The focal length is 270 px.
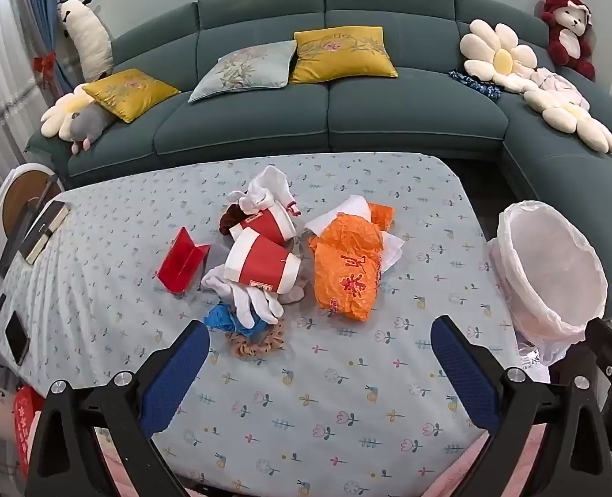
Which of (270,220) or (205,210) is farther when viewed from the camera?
(205,210)

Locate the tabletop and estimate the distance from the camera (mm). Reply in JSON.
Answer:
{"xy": [361, 417], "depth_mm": 251}

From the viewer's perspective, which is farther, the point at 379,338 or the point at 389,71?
the point at 389,71

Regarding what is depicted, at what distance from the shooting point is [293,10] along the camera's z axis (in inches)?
39.33

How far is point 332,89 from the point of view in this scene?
89.7cm

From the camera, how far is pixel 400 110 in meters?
0.793

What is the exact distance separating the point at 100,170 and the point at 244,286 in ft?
3.917

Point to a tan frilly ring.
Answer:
[255,341]

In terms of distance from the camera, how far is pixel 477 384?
0.068 metres

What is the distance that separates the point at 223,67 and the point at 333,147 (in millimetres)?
600

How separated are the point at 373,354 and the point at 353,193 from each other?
0.278m

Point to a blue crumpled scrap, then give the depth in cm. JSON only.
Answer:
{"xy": [224, 319], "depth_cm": 30.1}

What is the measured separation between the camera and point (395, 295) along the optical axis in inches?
13.28

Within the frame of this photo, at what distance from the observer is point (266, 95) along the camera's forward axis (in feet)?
2.911

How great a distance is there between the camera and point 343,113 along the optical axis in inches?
32.58

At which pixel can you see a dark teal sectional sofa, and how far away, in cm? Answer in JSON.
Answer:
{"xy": [406, 116], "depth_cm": 79.4}

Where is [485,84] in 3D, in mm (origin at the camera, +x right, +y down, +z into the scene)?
(806, -737, 862)

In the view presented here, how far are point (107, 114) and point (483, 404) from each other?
155.3 cm

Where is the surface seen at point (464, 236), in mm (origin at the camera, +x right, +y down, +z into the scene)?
(249, -17, 377)

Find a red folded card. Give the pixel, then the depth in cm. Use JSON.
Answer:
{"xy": [183, 262], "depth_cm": 40.3}

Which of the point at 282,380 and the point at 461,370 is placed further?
the point at 282,380

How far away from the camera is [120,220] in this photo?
50.2 centimetres
